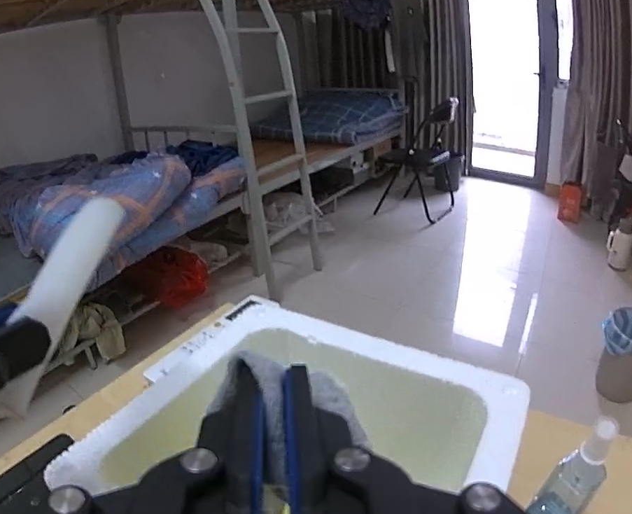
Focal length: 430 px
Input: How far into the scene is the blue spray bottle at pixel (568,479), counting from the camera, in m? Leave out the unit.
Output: 0.2
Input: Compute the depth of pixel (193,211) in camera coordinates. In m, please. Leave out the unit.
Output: 1.6
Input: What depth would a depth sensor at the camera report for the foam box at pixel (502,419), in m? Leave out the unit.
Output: 0.2
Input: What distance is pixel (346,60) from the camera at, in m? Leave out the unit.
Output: 3.5
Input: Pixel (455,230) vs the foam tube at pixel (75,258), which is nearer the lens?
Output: foam tube at pixel (75,258)
